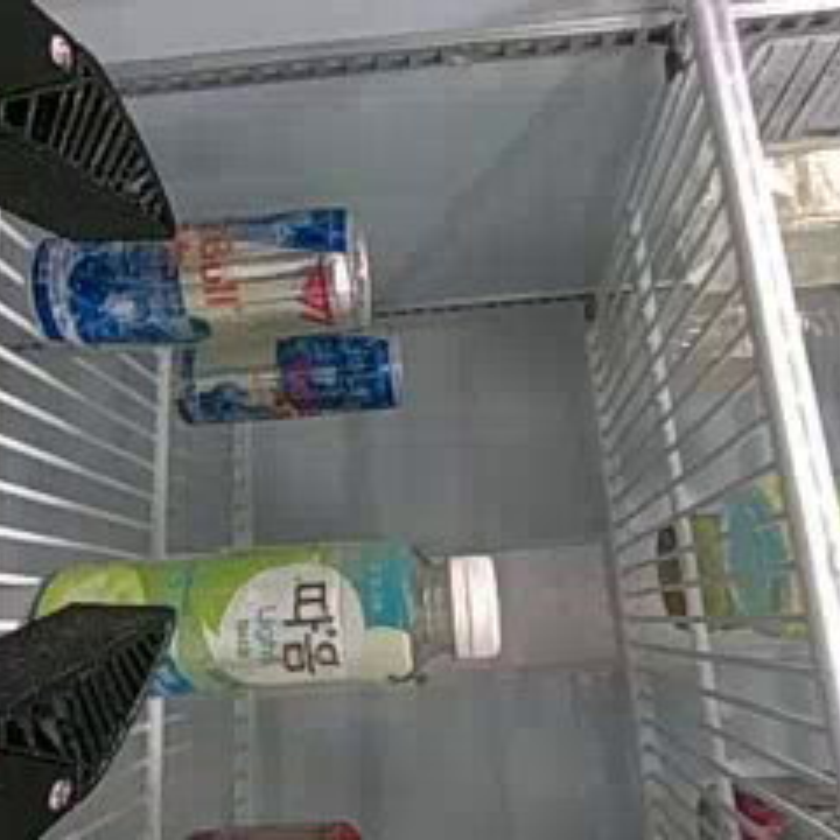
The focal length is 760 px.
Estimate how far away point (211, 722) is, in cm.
53.8
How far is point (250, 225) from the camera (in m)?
0.308
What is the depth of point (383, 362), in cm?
44.5
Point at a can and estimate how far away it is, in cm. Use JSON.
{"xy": [302, 376], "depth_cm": 44.3}
